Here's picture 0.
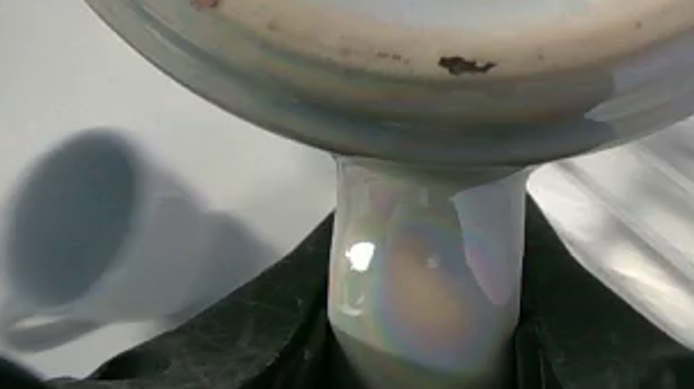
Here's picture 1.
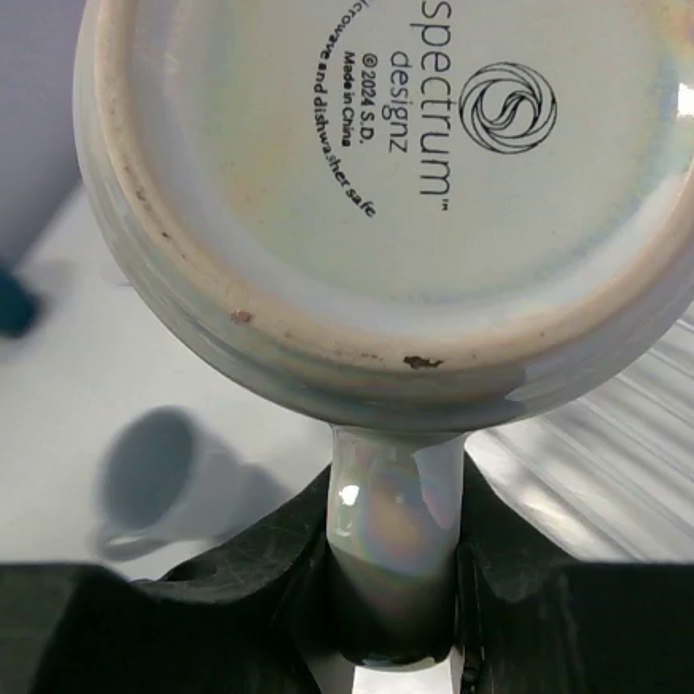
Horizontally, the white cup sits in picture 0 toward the left.
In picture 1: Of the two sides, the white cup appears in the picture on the left.
